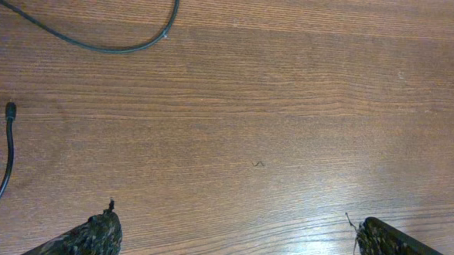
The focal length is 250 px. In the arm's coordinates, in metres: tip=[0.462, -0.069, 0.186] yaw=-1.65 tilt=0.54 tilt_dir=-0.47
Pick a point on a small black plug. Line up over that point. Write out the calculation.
Small black plug: at (10, 105)
Where the gripper would land: (206, 176)
Error right in the picture ≈ -0.188 m
Error up in the picture ≈ 0.070 m
Picture right, in the arm's axes = (cos(yaw), sin(yaw)) = (cos(-1.65), sin(-1.65)) = (-0.079, -0.997)
Picture up, in the arm's axes = (-sin(yaw), cos(yaw)) = (0.997, -0.079)
Move = error right × picture right + error up × picture up = -0.188 × (-0.079, -0.997) + 0.070 × (0.997, -0.079) = (0.085, 0.182) m
Target = tip + move = (0.462, -0.069) + (0.085, 0.182) = (0.547, 0.113) m
Distance to move = √(0.085² + 0.182²) = 0.201 m
Lined up before the move (within 0.02 m)? 0.201 ≥ 0.02, so no
